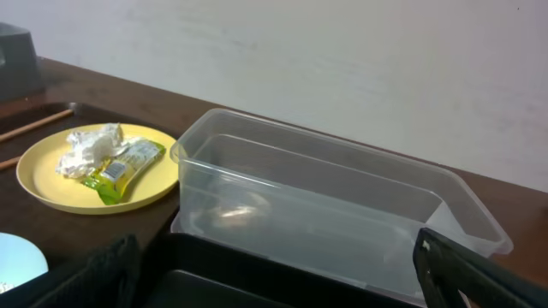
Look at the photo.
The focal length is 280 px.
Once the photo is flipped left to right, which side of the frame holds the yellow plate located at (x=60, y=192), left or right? Right.
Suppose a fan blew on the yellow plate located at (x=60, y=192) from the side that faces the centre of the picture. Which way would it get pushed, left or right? Left.
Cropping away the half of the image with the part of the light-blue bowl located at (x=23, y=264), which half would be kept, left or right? Right.
